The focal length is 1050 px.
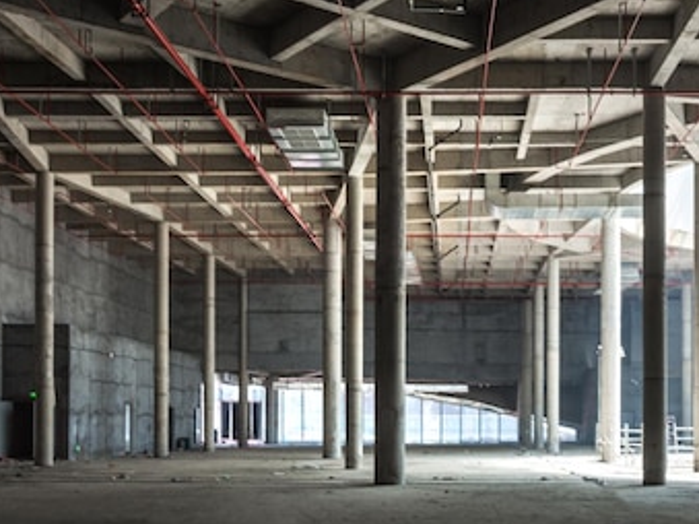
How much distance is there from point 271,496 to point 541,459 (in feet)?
66.6

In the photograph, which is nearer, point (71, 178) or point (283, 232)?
point (71, 178)

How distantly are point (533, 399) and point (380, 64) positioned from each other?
35.4 m

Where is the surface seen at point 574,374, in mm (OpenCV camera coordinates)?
(13503, 6749, 62355)

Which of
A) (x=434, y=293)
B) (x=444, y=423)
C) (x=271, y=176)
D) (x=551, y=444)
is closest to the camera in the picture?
(x=271, y=176)

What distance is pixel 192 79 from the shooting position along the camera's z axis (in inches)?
887

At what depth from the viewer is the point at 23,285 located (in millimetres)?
39495

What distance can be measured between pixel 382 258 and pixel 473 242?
2262 centimetres

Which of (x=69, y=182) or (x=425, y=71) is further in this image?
(x=69, y=182)

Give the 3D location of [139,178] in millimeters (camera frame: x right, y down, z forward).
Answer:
(-7011, -2783, 36143)

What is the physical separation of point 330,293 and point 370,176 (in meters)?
4.21

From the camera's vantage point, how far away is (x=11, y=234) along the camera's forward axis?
126 feet

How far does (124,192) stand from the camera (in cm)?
3744

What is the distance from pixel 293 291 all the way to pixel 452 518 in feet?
140

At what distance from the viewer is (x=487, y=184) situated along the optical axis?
1310 inches

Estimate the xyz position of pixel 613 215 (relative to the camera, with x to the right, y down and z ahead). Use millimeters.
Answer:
(8809, -1557, 34711)

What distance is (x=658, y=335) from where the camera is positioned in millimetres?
21454

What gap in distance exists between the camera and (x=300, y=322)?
188 feet

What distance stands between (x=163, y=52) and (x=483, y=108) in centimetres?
801

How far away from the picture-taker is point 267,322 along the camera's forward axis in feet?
189

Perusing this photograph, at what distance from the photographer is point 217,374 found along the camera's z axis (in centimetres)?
6343

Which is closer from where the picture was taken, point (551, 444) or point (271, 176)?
point (271, 176)

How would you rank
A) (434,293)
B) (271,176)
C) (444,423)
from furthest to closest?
(444,423) → (434,293) → (271,176)
